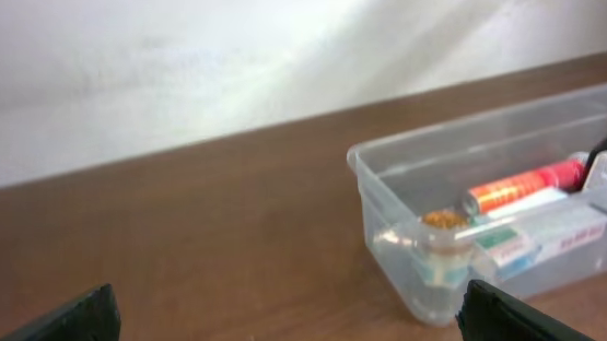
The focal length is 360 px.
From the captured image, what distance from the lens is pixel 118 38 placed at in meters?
0.511

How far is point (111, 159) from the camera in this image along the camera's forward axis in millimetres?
587

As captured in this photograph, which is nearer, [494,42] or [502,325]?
[502,325]

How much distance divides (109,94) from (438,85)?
1.907 feet

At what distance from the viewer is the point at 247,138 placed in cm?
59.8

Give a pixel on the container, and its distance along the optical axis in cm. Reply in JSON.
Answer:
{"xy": [390, 212], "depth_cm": 24.2}

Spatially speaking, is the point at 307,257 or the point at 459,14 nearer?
the point at 307,257

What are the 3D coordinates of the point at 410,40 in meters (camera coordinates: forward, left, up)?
(0.636, -0.189, 0.229)

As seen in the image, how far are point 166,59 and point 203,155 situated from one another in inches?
6.22

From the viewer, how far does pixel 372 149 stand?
0.322m

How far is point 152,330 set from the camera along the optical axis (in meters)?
0.288

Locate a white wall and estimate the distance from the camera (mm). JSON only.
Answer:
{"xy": [162, 55], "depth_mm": 538}

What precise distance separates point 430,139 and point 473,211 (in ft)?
0.293

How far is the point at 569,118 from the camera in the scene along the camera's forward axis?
36.6cm

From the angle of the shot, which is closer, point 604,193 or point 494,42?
point 604,193

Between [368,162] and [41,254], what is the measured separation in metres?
0.380

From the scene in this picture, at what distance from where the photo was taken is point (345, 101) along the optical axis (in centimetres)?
65.5

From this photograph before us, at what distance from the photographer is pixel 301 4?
0.559 meters

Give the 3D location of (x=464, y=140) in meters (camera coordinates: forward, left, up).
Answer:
(0.349, -0.156, 0.029)
